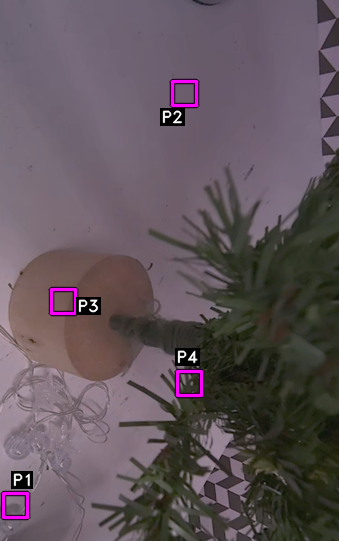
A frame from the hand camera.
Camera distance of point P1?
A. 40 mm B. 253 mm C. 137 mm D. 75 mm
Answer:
B
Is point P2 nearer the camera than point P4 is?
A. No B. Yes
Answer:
A
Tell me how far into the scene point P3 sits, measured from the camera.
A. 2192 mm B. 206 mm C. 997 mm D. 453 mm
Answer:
B
